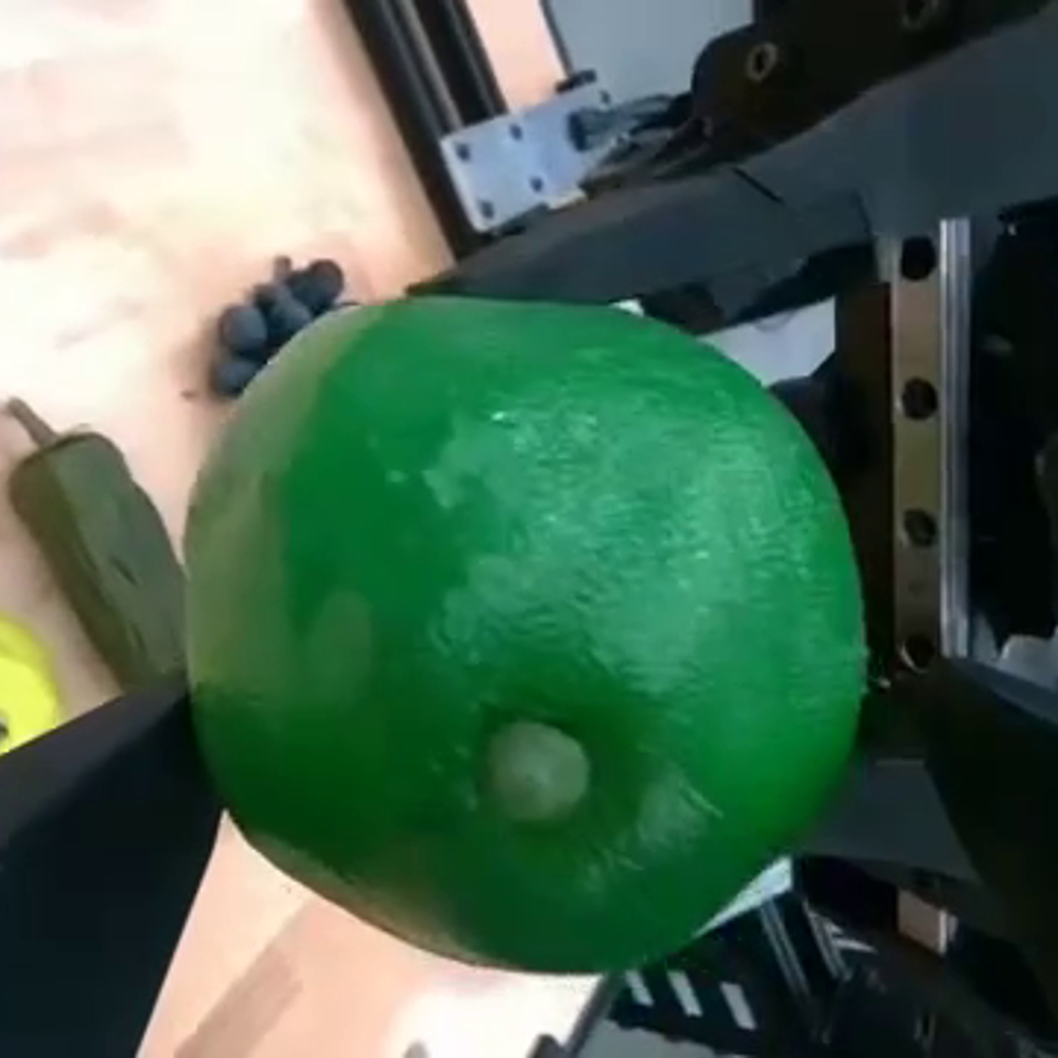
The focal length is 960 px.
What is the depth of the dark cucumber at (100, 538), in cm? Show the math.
True span ≈ 3.9 cm
Endpoints: (51, 567), (155, 507)
Span in the image = √((155 − 51)² + (567 − 507)²) = 120 px
Distance = focal length × true span ÷ span in the image = 960 × 3.9 ÷ 120 = 31.2 cm
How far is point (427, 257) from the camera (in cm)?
49.6
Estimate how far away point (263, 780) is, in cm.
8.5
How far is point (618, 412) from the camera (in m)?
0.08
